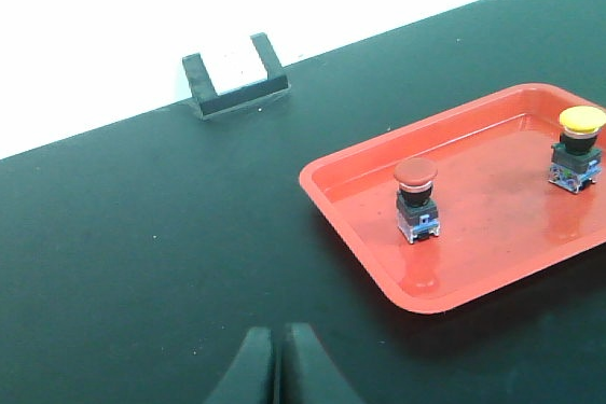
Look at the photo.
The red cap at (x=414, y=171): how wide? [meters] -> Approximately 0.036 m.
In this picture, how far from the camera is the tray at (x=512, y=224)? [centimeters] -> Approximately 50.9 cm.
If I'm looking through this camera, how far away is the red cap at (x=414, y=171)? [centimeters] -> Approximately 47.7 cm.
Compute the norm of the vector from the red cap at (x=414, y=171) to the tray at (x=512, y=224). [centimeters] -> Approximately 11.5 cm.
